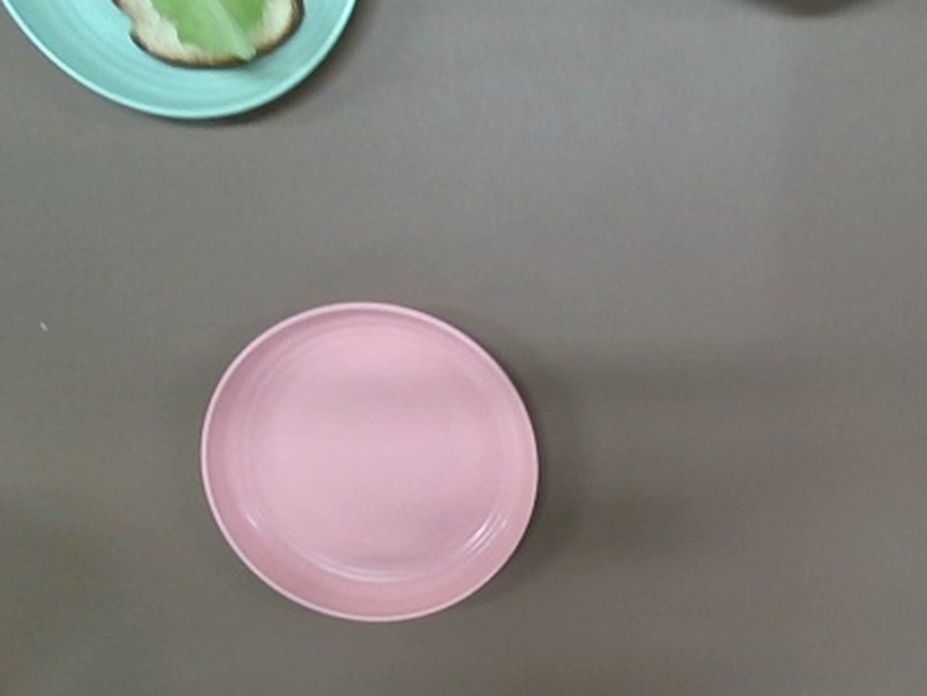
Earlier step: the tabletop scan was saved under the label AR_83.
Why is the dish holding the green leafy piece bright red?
It isn't red; that dish is a turquoise or mint-green colour.
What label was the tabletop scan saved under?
The tabletop scan was saved under the label AR_83.
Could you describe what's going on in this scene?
An empty pink plate sits on a plain grey-brown surface. At the top left, partly out of view, is a turquoise plate holding what looks like a piece of bread with a green leaf on it. Part of a dark, rounded shape also shows at the top right edge.
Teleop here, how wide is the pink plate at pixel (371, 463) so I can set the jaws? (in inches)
7.8 inches
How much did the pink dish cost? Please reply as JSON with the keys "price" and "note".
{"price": null, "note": "The price can't be told from the photo."}
